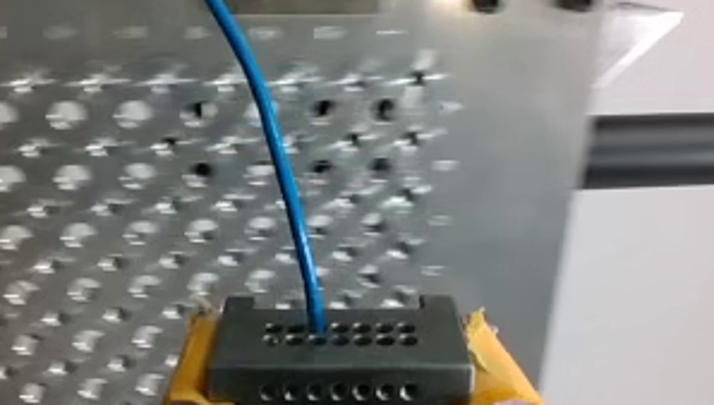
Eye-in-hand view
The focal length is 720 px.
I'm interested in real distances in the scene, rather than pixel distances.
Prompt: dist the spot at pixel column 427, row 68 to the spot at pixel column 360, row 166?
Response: Around 38 millimetres.

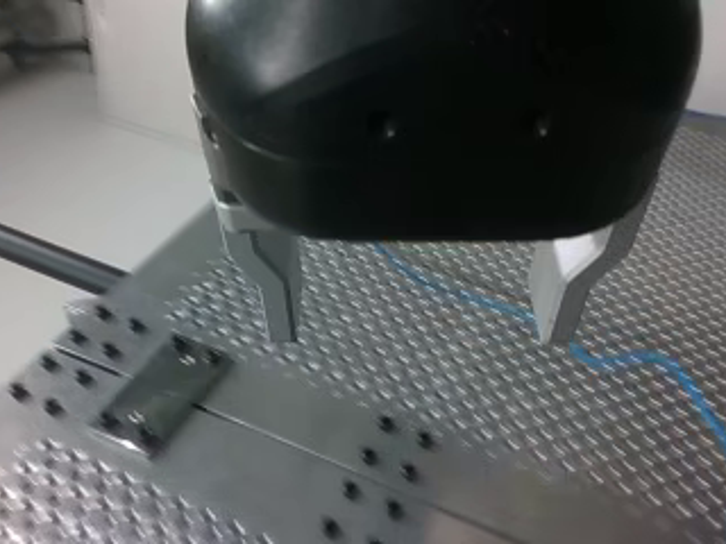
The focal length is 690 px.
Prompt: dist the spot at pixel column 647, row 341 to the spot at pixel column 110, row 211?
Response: Around 1446 millimetres.

